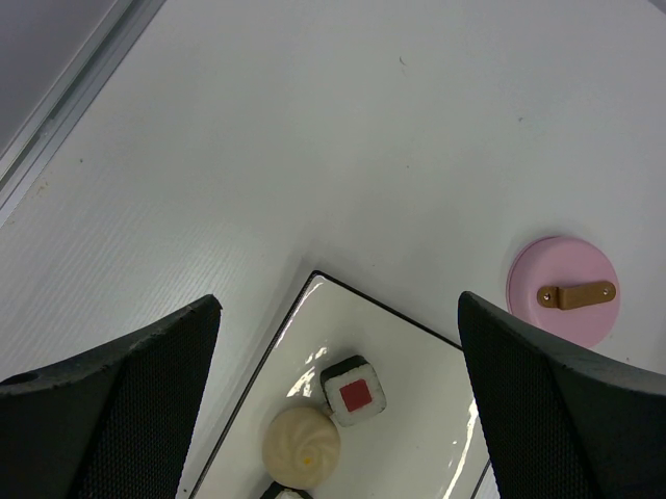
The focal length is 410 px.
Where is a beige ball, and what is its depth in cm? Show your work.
Location: (302, 441)
Edges: (262, 448), (339, 448)
Size in pixels = 339 − 262 = 77 px
Real size ≈ 5.7 cm
Distance = focal length × real size ÷ size in pixels = 410 × 5.7 ÷ 77 = 30.4 cm
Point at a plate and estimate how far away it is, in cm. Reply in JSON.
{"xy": [419, 449], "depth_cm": 34.3}
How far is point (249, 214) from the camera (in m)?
0.34
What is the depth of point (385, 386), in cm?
34.0
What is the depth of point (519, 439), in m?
0.10
